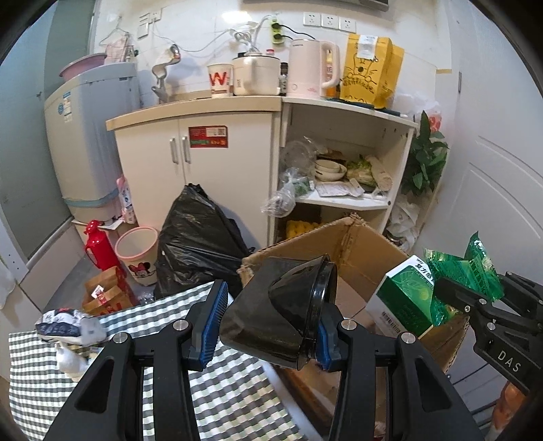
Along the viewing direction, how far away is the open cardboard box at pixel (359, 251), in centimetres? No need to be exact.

36 cm

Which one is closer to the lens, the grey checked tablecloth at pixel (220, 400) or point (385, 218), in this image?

the grey checked tablecloth at pixel (220, 400)

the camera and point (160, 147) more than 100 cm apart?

no

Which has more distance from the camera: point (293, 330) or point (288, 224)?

point (288, 224)

